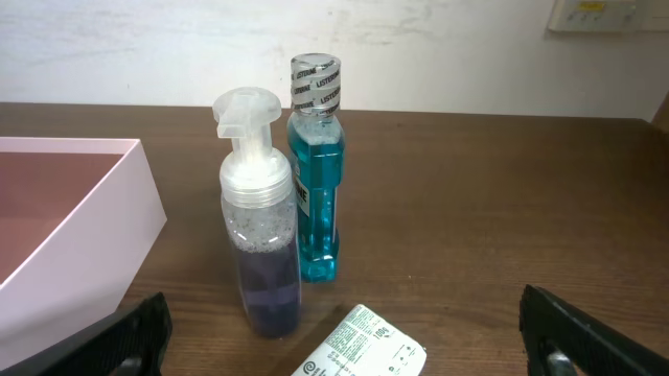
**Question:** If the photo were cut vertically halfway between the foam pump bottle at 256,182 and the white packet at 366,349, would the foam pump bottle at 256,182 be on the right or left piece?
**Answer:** Left.

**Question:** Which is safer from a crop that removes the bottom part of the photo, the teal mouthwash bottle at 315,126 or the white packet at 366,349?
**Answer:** The teal mouthwash bottle.

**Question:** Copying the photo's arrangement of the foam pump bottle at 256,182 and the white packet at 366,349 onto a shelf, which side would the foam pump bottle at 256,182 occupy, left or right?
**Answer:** Left.

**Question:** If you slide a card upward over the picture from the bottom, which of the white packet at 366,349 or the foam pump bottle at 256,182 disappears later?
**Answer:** The foam pump bottle.

